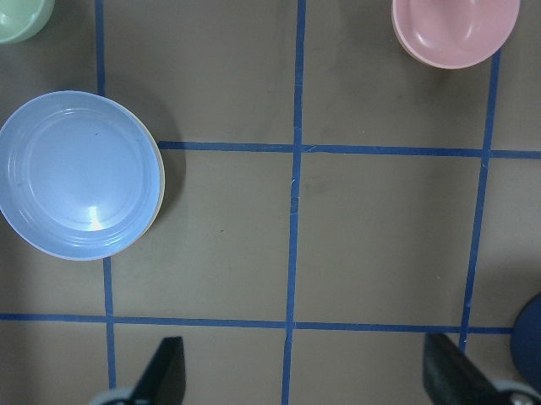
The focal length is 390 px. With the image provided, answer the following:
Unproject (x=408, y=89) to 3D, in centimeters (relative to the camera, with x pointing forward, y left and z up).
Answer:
(48.7, -16.9, 14.1)

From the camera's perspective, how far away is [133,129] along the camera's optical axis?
47.4cm

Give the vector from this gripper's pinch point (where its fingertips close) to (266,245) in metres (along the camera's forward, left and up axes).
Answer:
(0.361, 0.019, 0.001)

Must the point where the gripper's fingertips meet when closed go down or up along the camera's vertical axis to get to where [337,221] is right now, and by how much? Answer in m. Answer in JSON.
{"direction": "up", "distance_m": 0.033}

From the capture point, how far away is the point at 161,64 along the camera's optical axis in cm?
48.5

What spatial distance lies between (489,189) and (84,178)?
520mm

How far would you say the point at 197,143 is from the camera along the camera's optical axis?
500 mm

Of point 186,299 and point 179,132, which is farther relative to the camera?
point 186,299

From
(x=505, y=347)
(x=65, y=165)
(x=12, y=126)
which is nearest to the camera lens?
(x=12, y=126)

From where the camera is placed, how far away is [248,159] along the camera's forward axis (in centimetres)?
50.3

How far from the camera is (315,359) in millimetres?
547

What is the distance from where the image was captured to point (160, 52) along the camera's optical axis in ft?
1.583

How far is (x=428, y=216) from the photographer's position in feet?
1.677

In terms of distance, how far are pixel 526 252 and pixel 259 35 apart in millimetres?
445

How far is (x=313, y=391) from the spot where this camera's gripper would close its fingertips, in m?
0.450

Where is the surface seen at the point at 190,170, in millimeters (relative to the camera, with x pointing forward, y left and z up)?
(506, 105, 42)

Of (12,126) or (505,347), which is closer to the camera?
(12,126)

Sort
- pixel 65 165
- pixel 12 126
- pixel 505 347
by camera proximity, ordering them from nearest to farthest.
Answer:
1. pixel 12 126
2. pixel 65 165
3. pixel 505 347

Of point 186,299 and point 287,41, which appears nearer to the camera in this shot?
point 287,41

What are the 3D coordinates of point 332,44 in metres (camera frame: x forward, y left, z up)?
(0.479, -0.073, 0.193)

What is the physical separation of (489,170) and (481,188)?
2.4cm

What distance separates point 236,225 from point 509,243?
14.19 inches

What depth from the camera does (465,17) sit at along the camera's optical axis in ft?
1.513

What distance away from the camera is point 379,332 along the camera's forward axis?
1.767 ft

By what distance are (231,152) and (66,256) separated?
0.795 feet

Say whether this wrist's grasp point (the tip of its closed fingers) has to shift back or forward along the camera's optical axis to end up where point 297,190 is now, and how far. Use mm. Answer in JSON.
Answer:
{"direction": "forward", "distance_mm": 348}

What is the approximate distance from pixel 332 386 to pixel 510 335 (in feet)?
0.837
